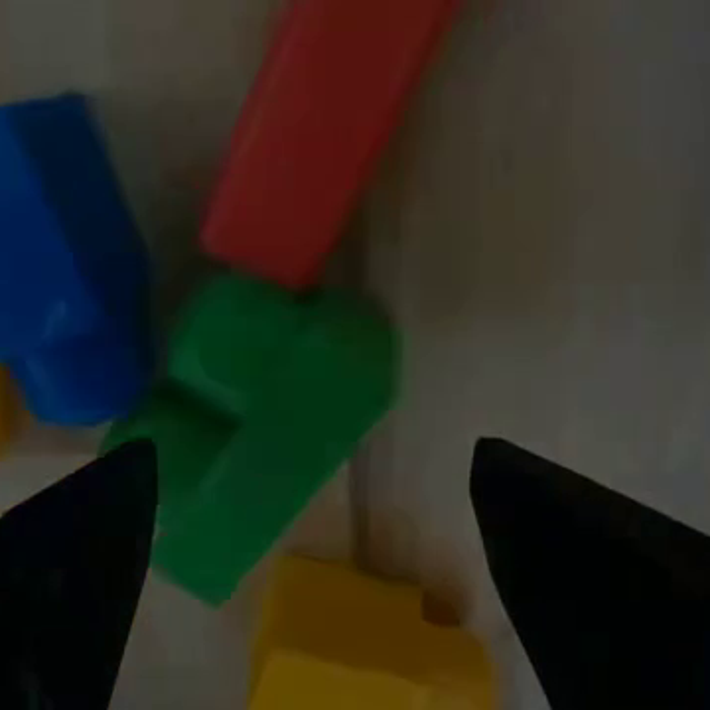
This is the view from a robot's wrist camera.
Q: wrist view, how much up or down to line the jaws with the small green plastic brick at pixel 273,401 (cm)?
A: up: 0.7
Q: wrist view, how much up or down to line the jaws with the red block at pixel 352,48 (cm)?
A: up: 6.8
